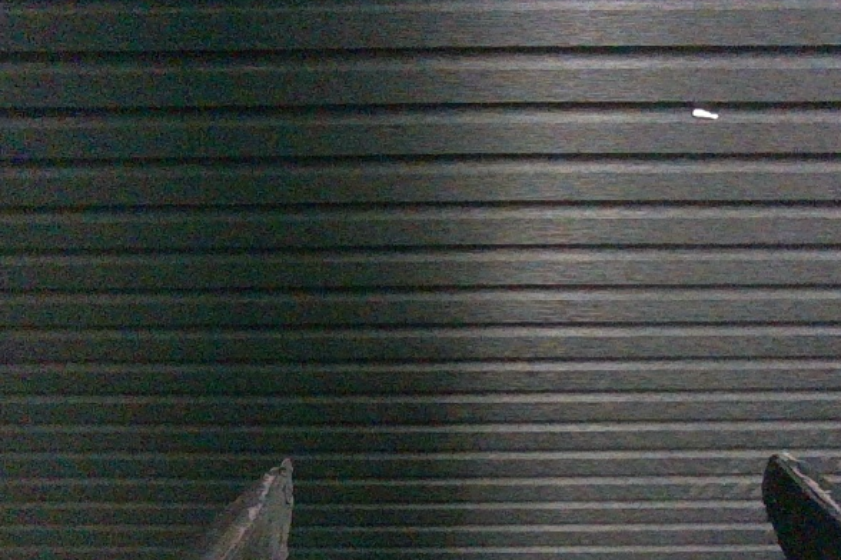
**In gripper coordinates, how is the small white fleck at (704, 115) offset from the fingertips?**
right by 3.8 in, up by 1.3 in, forward by 8.4 in

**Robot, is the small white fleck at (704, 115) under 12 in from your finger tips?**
yes

